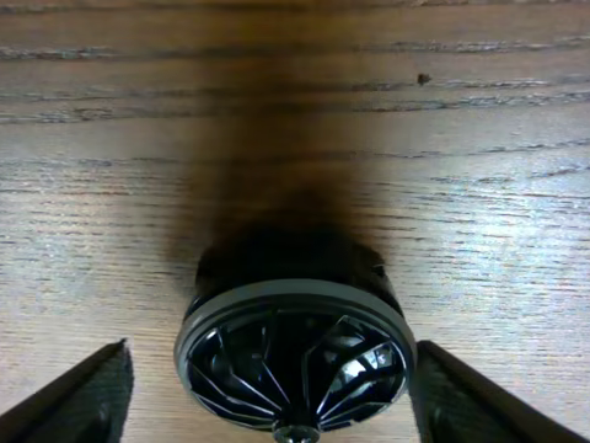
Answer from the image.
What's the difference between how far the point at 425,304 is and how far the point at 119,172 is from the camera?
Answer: With the point at 119,172 set to zero depth, the point at 425,304 sits at 2.4 centimetres.
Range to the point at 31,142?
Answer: The point at 31,142 lies at roughly 7.9 centimetres from the camera.
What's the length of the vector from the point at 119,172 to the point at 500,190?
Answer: The distance from the point at 119,172 to the point at 500,190 is 8.2 centimetres.
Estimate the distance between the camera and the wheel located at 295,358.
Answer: The depth of the wheel located at 295,358 is 7.6 centimetres.
